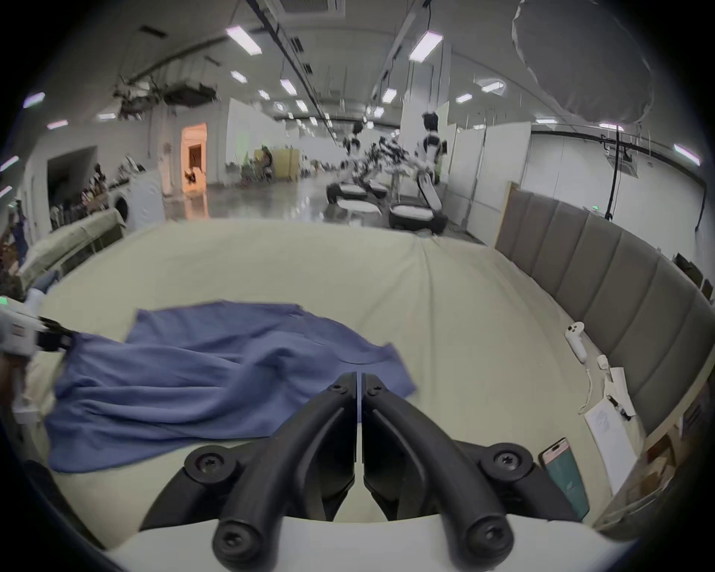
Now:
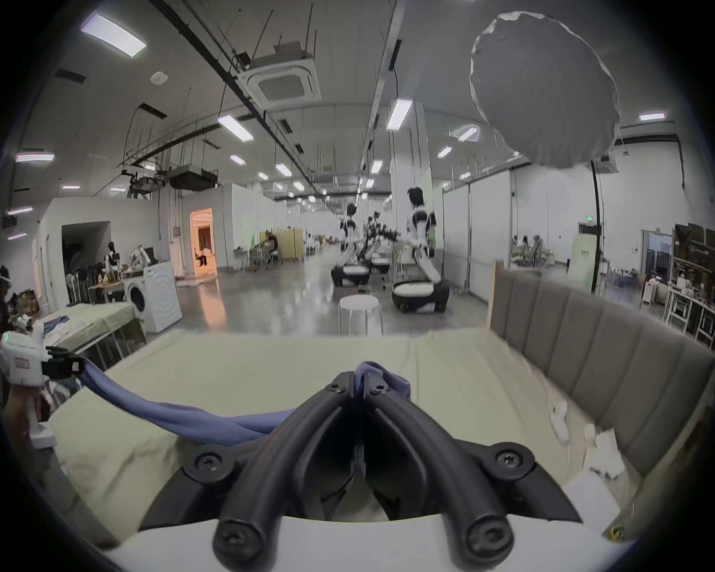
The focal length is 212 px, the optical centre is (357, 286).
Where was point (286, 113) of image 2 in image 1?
[301, 32]
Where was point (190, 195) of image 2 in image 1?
[184, 112]
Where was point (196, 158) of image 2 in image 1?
[195, 74]
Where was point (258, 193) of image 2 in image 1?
[257, 111]
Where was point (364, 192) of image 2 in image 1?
[371, 121]
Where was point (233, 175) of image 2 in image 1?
[232, 92]
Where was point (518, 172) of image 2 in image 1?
[534, 138]
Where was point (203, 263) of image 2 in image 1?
[192, 181]
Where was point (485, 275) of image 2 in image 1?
[485, 215]
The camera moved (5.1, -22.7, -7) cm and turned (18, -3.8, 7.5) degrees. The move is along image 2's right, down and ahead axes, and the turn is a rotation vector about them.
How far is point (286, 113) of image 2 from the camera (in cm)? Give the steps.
In image 1: (301, 32)
Lens distortion: too large to triangulate
Estimated depth ≈ 507.5 cm
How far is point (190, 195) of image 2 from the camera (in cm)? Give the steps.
In image 1: (184, 112)
Lens distortion: too large to triangulate
Estimated depth ≈ 573.5 cm
